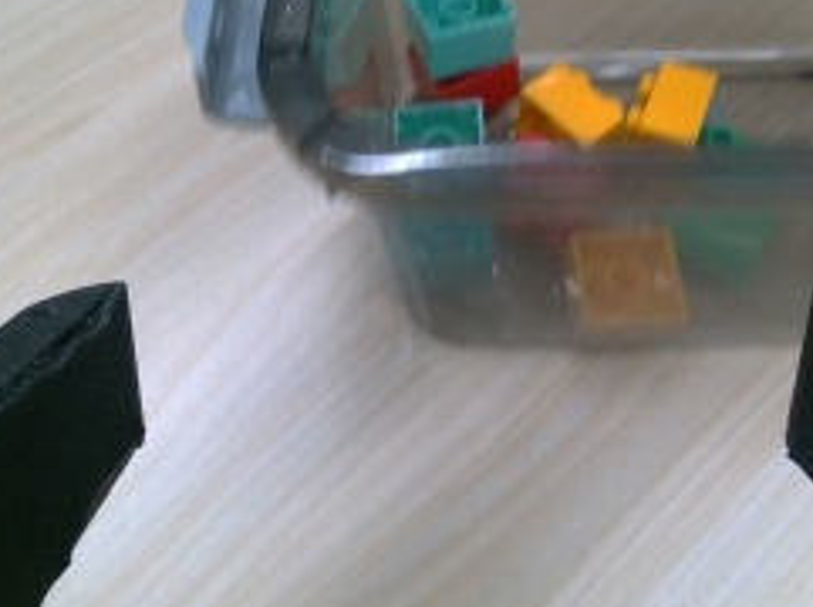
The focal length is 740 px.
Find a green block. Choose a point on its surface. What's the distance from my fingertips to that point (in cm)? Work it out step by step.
Where the fingertips would meet: pixel (459, 328), depth ≈ 11.4 cm
Green block: pixel (460, 8), depth ≈ 25.8 cm
Ahead = object depth − fingertip depth = 25.8 − 11.4 = 14.4 cm
Right of the fingertips ≈ 1.3 cm
Down from the fingertips ≈ -10.4 cm
Total distance = √(ahead² + right² + down²) = √(14.4² + 1.3² + (-10.4)²) = 17.8 cm
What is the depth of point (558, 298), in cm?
20.9
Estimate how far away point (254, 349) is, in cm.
25.7
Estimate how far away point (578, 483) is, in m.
0.23
